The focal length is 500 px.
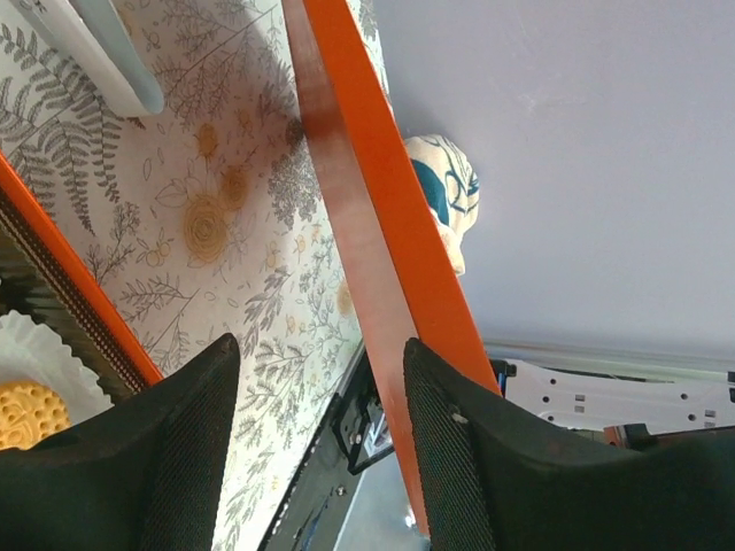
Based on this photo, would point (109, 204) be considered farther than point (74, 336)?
Yes

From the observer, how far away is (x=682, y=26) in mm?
545

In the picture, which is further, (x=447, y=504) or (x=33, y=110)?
(x=33, y=110)

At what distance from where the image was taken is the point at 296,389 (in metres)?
0.424

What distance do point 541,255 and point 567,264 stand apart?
0.040 m

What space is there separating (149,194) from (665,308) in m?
0.752

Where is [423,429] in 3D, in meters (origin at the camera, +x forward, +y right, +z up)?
(0.121, 0.013, -0.038)

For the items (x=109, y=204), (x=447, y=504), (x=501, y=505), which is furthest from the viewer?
(x=109, y=204)

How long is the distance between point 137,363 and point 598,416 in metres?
0.415

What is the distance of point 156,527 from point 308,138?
0.346m

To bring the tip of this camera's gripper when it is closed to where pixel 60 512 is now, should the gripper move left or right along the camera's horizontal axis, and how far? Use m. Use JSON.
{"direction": "left", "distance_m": 0.019}

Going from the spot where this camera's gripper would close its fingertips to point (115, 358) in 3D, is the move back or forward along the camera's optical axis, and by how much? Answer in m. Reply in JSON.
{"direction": "forward", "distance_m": 0.049}

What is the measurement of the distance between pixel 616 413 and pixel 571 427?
4.3 centimetres

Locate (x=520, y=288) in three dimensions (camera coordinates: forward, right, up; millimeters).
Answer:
(817, 245, -21)

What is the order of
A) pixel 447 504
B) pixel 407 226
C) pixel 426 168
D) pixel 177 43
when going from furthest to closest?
pixel 426 168 → pixel 177 43 → pixel 407 226 → pixel 447 504

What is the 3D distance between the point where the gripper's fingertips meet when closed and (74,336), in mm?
112

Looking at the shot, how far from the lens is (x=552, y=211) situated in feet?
2.356

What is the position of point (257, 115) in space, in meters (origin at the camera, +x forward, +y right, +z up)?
(0.357, -0.081, 0.117)

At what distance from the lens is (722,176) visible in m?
0.624

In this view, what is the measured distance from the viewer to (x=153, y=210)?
26.9 centimetres

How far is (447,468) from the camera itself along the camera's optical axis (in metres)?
0.098

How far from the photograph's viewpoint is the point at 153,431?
0.075 metres

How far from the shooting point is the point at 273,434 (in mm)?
392

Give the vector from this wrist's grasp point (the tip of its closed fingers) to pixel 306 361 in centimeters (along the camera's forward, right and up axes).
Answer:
(28.8, -4.2, -5.6)

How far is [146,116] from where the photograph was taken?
0.862 feet

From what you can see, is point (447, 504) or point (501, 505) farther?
point (447, 504)

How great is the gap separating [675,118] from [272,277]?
1.696 ft
